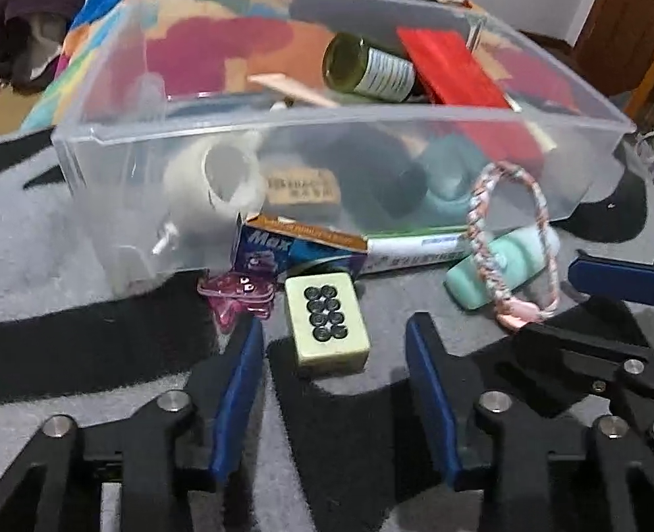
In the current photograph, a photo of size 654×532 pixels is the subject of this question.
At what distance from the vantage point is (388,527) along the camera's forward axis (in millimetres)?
108

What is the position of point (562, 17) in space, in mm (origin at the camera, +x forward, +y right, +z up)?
(1768, 1408, 1437)

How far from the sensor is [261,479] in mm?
115

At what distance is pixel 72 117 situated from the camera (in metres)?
0.10

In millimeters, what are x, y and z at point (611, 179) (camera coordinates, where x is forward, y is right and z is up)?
(252, 221, 61)

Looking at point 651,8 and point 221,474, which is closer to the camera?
point 221,474

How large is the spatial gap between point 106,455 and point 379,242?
124 mm

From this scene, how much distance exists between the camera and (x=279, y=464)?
0.391 feet

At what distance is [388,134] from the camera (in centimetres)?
12.7

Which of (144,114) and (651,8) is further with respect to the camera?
(651,8)

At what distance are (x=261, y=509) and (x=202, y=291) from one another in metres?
0.08

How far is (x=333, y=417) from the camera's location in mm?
132

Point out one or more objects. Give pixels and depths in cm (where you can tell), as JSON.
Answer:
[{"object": "green bottle", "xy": [369, 66], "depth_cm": 21.4}, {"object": "pink clip", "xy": [236, 291], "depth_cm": 15.2}, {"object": "toothpaste box", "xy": [297, 244], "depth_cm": 14.4}, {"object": "tape roll", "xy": [217, 178], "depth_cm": 12.4}, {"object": "clear plastic bin", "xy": [480, 118]}, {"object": "mahjong tile", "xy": [328, 318], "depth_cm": 13.8}]

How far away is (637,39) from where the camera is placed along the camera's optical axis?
137.3 cm

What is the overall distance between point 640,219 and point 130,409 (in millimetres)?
324

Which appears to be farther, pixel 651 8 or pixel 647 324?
pixel 651 8

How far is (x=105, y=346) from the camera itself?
13.4 centimetres

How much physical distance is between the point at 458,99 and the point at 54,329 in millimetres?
238
